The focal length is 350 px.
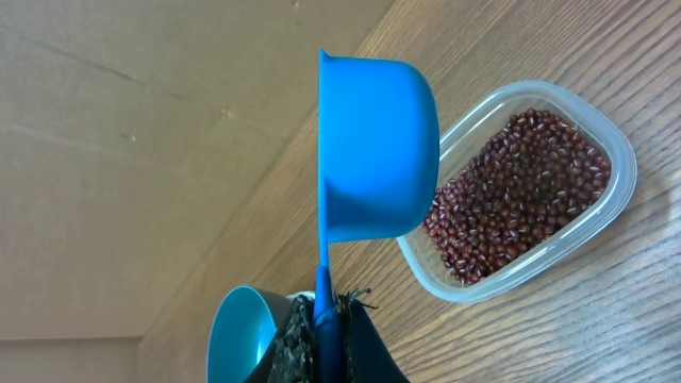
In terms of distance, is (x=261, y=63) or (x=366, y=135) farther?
(x=261, y=63)

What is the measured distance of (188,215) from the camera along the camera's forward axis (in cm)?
66.8

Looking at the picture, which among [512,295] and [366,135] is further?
[512,295]

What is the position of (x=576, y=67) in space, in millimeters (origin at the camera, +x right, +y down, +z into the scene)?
(194, -100, 279)

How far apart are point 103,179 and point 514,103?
1.924 feet

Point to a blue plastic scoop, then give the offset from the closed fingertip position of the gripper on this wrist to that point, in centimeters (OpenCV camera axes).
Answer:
[379,149], offset (1.3, -4.8, 1.3)

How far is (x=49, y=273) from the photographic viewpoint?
672 millimetres

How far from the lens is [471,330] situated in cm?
29.7

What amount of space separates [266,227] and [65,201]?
12.84 inches

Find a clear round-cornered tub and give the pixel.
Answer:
(625, 175)

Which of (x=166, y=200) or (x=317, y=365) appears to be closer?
(x=317, y=365)

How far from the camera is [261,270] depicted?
0.58 m

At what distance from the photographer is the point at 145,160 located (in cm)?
54.5

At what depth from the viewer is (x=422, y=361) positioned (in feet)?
1.07

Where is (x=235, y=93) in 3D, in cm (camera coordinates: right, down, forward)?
(-15.0, -14.2, 50.6)

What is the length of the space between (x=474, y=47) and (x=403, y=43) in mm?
105

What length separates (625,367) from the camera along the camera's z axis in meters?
0.22

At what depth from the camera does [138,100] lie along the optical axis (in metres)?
0.47

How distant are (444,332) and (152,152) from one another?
1.593 ft
